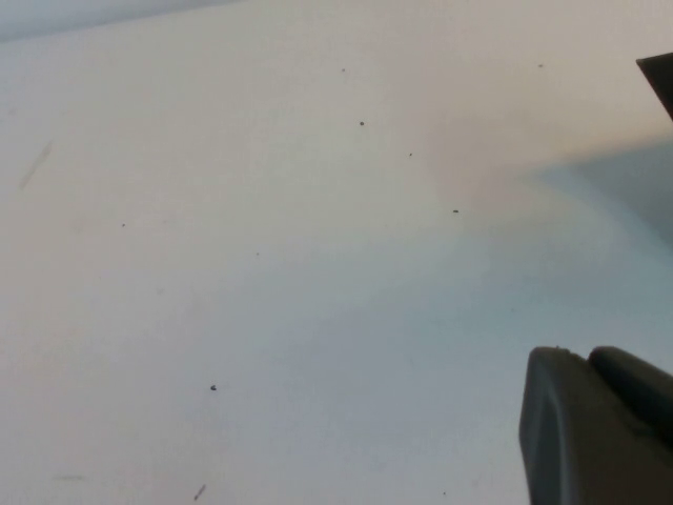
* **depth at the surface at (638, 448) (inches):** 3.1
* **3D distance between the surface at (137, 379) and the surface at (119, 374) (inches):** 0.4
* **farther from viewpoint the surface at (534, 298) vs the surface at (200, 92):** surface at (200, 92)
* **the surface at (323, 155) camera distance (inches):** 16.6
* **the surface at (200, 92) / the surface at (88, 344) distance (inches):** 9.3
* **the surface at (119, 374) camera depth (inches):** 13.0
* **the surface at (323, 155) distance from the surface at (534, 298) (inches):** 6.8
